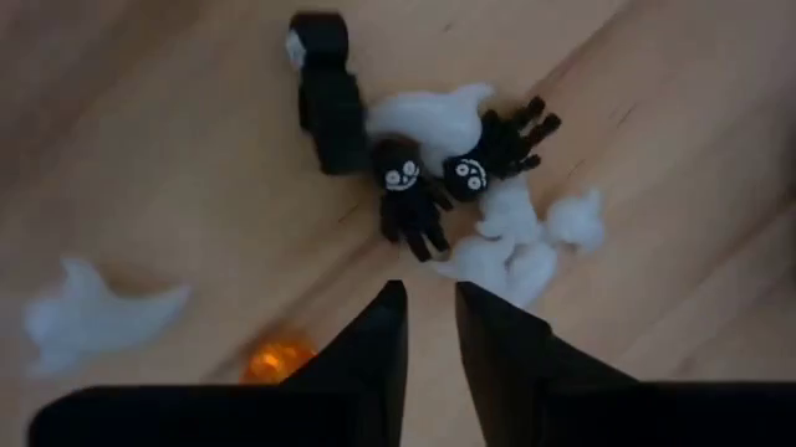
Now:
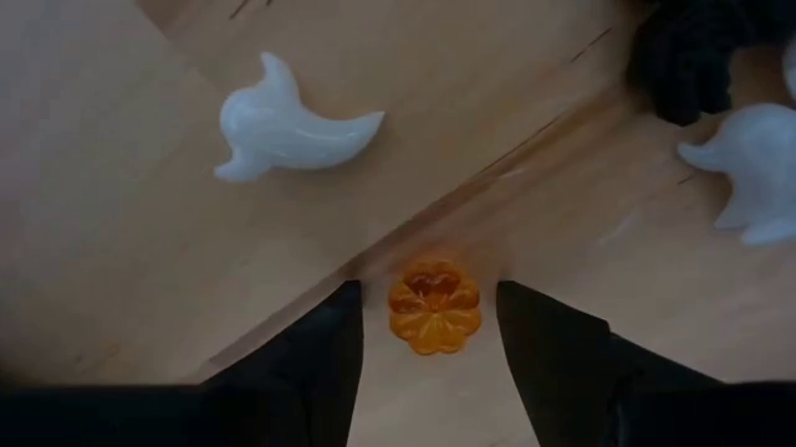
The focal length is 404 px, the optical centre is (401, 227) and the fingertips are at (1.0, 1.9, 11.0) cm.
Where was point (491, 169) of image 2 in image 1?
[295, 303]
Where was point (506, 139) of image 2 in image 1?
[302, 282]
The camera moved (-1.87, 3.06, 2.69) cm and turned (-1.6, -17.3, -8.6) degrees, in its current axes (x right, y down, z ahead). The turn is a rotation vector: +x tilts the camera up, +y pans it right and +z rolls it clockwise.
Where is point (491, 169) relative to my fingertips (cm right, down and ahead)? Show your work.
Same point in image 1: (295, 303)
Lens distortion: small
With the camera's turn undone = (295, 303) rotated by (1.6, 17.3, 8.6) degrees = (410, 282)
Parallax in y = 282 - 169 = 113 px
Pixels from centre = 282 - 227 = 55 px
Depth = (focal length × move down - pixels from centre × move ahead) / parallax = (404 × 3.06 - 55 × 2.69) / 113 = (1236.24 - 147.95) / 113 = 1088.29 / 113 = 9.6 cm
Right of the camera = (x - centre x) × depth / focal length = (491 - 401) × 9.6 / 404 = 2.1 cm
Down from the camera = (y - centre y) × depth / focal length = (169 - 227) × 9.6 / 404 = -1.4 cm
From the fingertips = (right, down, depth) - fingertips = (2.1, -1.4, 9.6) - (1.0, 1.9, 11.0) = (1.1, -3.3, -1.4) cm
Between the fingers? no
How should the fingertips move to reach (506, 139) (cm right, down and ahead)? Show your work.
Same point in image 1: (302, 282)
Lens distortion: small
With the camera's turn undone = (302, 282) rotated by (1.6, 17.3, 8.6) degrees = (420, 263)
Parallax in y = 263 - 139 = 124 px
Pixels from centre = 263 - 227 = 36 px
Depth = (focal length × move down - pixels from centre × move ahead) / parallax = (404 × 3.06 - 36 × 2.69) / 124 = (1236.24 - 96.84) / 124 = 1139.4 / 124 = 9.2 cm
Right of the camera = (x - centre x) × depth / focal length = (506 - 401) × 9.2 / 404 = 2.4 cm
Down from the camera = (y - centre y) × depth / focal length = (139 - 227) × 9.2 / 404 = -2.0 cm
From the fingertips = (right, down, depth) - fingertips = (2.4, -2.0, 9.2) - (1.0, 1.9, 11.0) = (1.4, -3.9, -1.8) cm
Between the fingers? no
